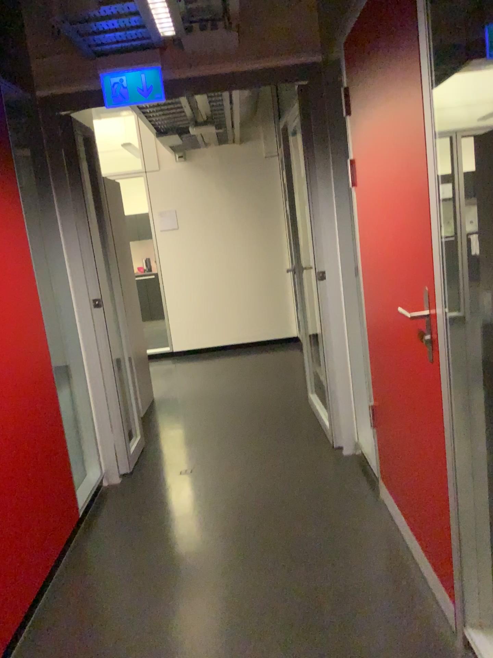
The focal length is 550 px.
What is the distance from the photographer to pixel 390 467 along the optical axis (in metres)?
2.28

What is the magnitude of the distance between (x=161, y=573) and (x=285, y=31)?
2.66 metres

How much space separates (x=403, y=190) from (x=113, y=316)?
2.32 meters

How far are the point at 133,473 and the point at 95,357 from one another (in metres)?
0.75

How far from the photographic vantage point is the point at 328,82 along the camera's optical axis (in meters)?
2.64

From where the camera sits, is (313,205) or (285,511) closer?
(285,511)

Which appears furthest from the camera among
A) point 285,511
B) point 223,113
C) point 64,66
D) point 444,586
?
point 223,113

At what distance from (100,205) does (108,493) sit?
173 centimetres

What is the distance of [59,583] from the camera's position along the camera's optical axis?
2.30m

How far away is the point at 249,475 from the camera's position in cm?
310

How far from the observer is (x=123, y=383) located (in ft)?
11.8

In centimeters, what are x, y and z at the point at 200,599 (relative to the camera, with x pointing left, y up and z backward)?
(17, -106, -209)

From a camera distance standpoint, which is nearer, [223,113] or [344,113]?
[344,113]

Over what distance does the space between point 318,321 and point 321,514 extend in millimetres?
1157

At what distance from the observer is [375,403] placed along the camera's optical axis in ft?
7.81

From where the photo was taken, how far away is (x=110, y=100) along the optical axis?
9.52ft

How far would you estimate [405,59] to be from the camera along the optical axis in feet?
5.05

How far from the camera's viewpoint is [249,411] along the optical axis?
421cm

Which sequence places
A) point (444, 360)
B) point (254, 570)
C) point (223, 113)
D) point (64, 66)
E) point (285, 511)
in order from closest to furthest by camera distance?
point (444, 360), point (254, 570), point (285, 511), point (64, 66), point (223, 113)

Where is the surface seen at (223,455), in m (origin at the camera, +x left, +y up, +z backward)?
(0.14, -0.83, -3.42)

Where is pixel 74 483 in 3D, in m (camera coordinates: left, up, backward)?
(0.92, -0.87, -2.94)

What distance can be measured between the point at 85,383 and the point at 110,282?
828 mm
